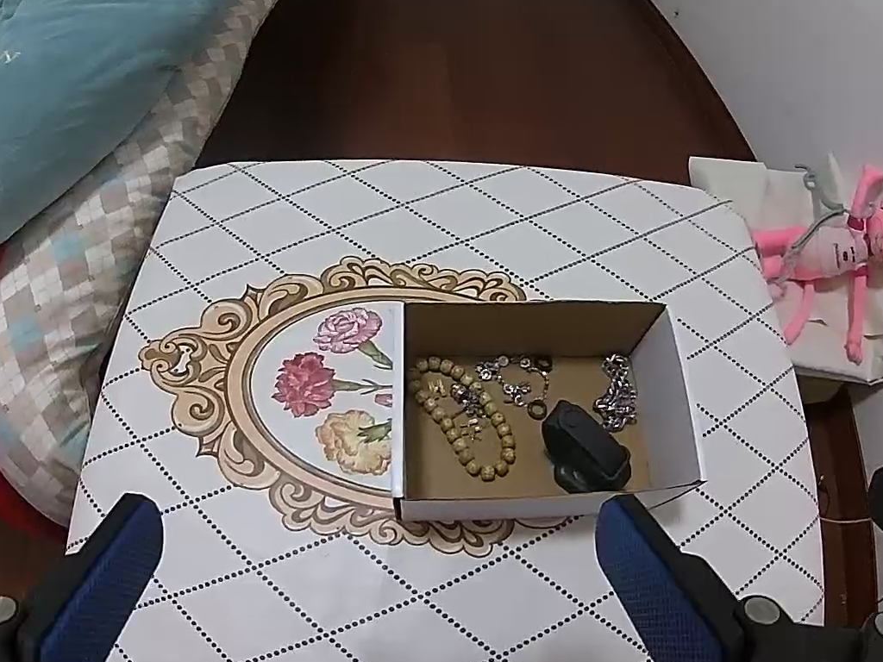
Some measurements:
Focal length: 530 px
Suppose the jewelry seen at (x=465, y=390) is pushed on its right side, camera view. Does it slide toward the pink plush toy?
no
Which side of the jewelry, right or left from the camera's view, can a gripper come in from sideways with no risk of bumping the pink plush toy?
left
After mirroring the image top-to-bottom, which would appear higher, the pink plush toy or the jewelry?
the jewelry
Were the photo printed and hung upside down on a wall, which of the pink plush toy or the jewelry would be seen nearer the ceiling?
the jewelry
